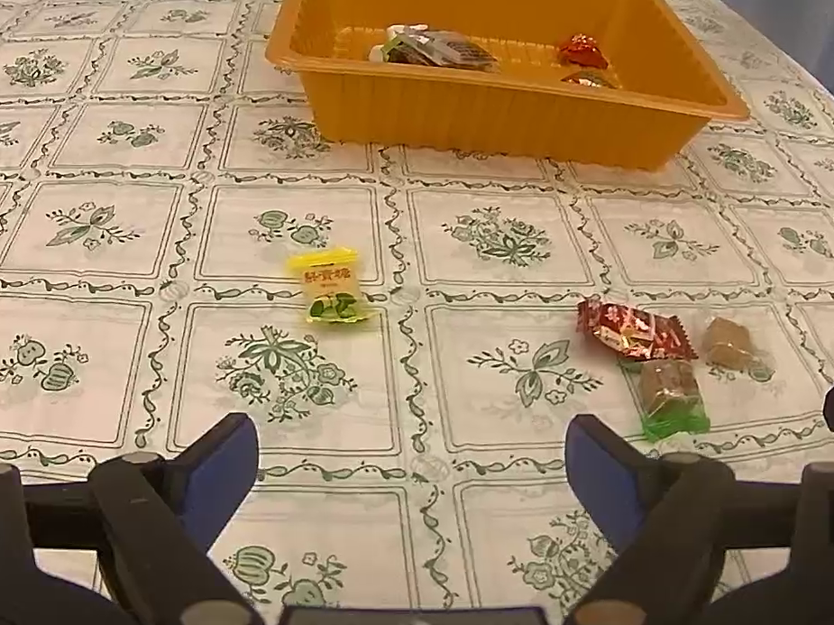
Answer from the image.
- Relative to the brown cube candy seen at (729, 342), is the red candy seen at (583, 50) on the left or the right in the image?
- left
- the move from the brown cube candy seen at (729, 342) to the green-ended candy seen at (673, 399) in camera left/right, up/down, forward/back?
- left by 40 mm, then down by 18 mm, then back by 31 mm
- The brown cube candy seen at (729, 342) is where the orange tray seen at (485, 115) has to end up. Which way does it move, left or right?
- right
- The yellow candy seen at (330, 287): which way does the red candy seen at (583, 50) have to move to get there, right or left?
- left
- Does the yellow candy seen at (330, 287) have a width larger than 10 mm?
- yes
- The red wrapper is staying where it is; to get the red candy seen at (583, 50) there, must it go farther from the camera or closer to it?
- closer
